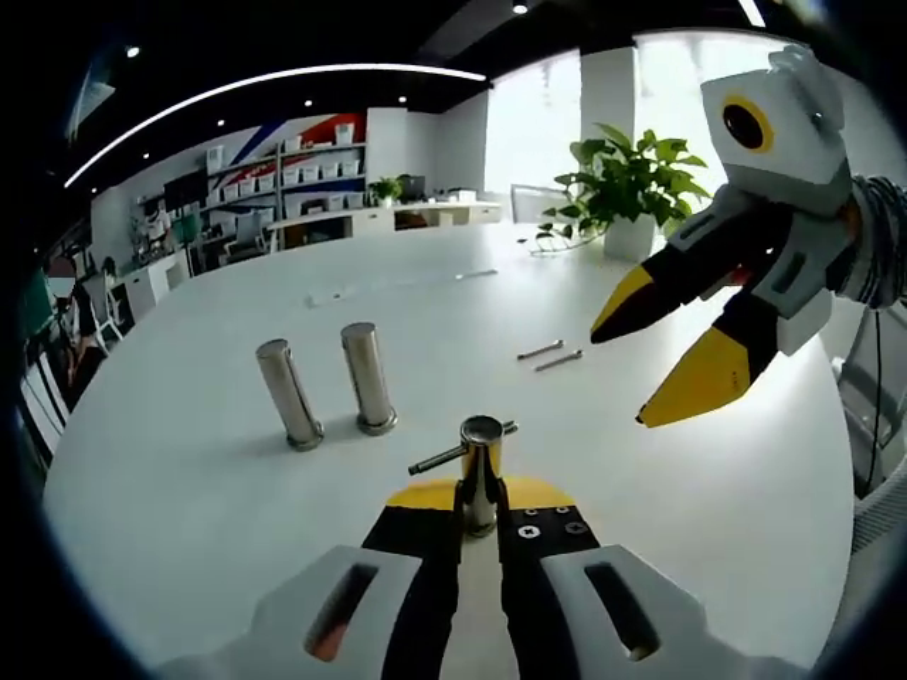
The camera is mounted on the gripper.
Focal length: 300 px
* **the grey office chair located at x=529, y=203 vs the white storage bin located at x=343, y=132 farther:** The white storage bin
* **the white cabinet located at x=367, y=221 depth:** 2.493 m
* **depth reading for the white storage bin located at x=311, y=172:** 3.765 m
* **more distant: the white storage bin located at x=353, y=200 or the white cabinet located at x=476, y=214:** The white storage bin
